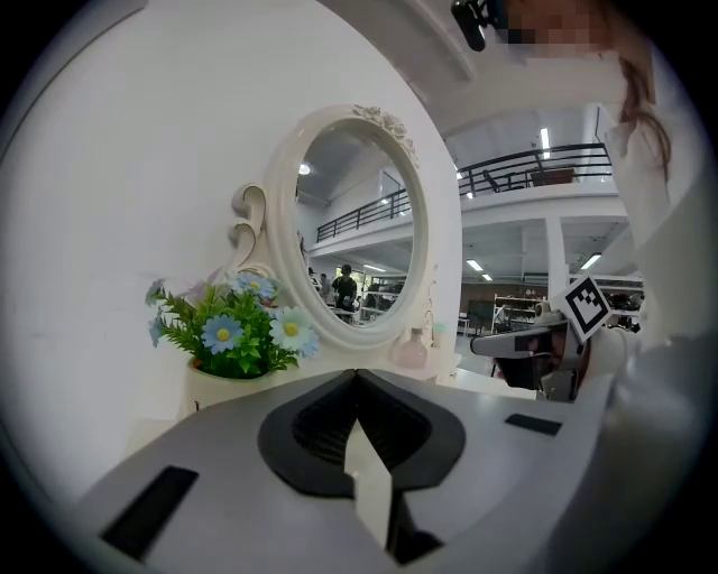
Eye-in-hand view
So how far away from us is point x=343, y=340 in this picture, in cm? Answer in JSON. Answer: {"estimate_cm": 33.1}
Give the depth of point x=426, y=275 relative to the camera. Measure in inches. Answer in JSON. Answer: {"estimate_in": 21.3}
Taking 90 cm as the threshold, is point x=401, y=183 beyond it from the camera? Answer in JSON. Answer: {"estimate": false}
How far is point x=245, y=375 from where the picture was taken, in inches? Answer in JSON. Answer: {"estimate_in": 5.3}
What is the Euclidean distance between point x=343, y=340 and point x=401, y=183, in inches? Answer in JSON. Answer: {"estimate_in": 20.6}
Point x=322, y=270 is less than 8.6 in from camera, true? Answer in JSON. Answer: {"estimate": false}
